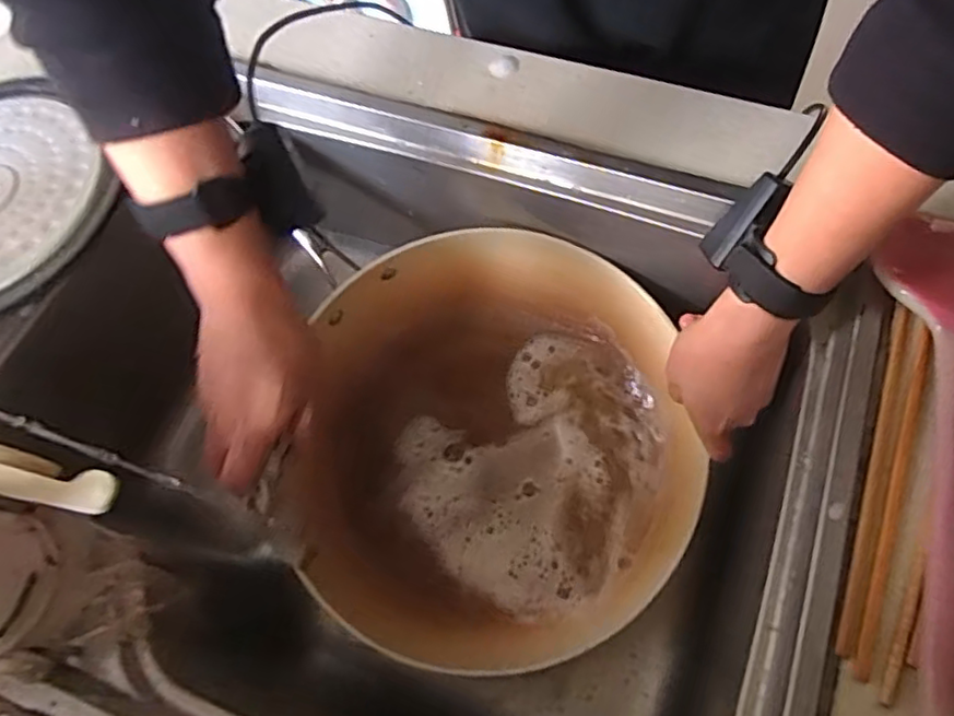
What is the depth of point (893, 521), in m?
0.376
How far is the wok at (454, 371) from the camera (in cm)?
53.2
